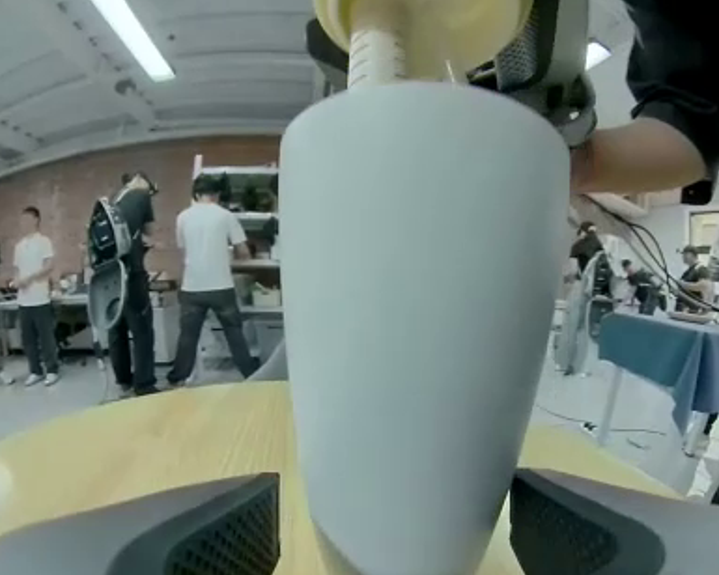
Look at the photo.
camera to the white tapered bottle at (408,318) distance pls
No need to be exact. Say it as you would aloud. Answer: Eight centimetres
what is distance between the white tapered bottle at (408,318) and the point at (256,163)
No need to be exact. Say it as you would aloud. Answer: Three hundred fifty-seven centimetres
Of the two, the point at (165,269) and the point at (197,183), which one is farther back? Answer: The point at (165,269)
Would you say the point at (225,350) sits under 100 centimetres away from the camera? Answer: No
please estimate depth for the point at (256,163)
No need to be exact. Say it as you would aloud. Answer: Three hundred thirteen centimetres
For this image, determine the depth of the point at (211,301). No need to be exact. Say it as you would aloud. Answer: Two hundred eight centimetres
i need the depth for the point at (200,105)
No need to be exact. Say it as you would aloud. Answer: Two hundred ninety centimetres
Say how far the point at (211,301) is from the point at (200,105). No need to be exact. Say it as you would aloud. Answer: Two hundred forty-five centimetres
